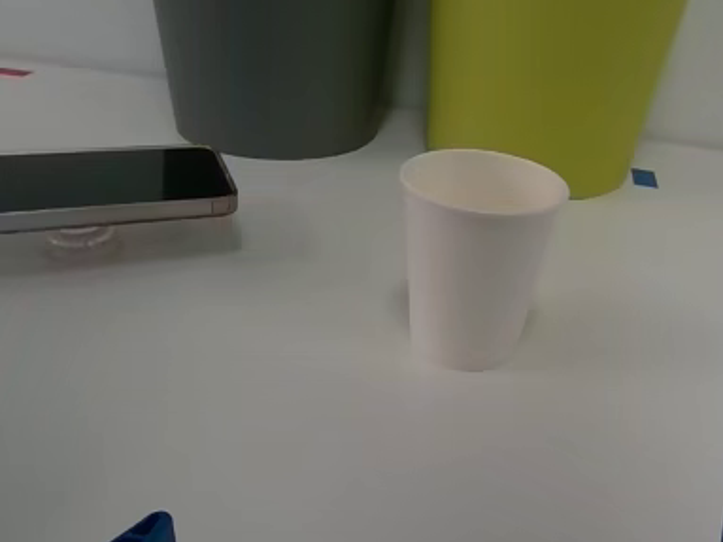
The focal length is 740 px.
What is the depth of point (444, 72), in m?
0.511
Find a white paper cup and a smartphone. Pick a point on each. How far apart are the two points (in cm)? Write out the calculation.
White paper cup: at (476, 244), depth ~ 29.2 cm
Smartphone: at (55, 189), depth ~ 36.5 cm
Gap across the image ~ 20.9 cm
Depth gap = 36.5 - 29.2 = 7.3 cm
Distance = sqrt(gap across the image**2 + depth gap**2) = sqrt(20.9**2 + 7.3**2) = 22.1 cm
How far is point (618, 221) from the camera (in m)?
0.502
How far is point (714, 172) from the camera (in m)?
0.612
